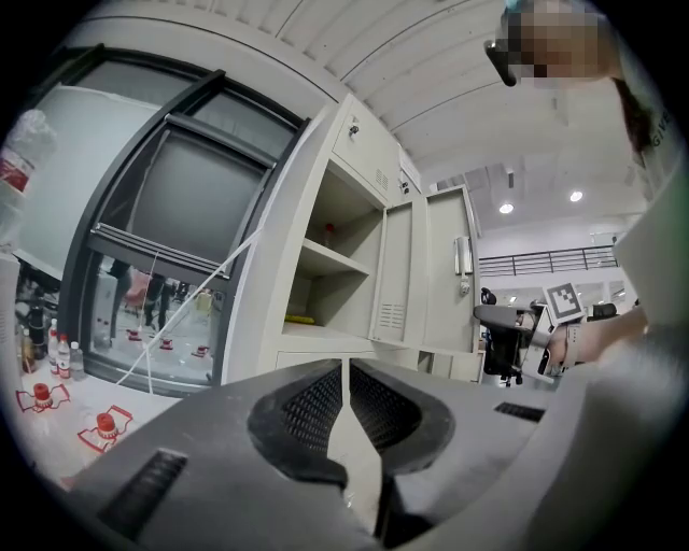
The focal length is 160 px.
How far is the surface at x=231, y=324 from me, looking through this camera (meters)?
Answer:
Roughly 0.697 meters.
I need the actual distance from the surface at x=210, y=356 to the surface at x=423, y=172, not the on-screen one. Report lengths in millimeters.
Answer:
Close to 2765 millimeters.
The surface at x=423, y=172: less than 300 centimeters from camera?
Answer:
yes
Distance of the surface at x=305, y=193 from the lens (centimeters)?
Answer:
Its depth is about 31.1 centimeters.
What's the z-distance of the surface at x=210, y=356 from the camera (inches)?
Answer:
It's about 39.4 inches away.
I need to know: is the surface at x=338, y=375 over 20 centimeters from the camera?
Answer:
no
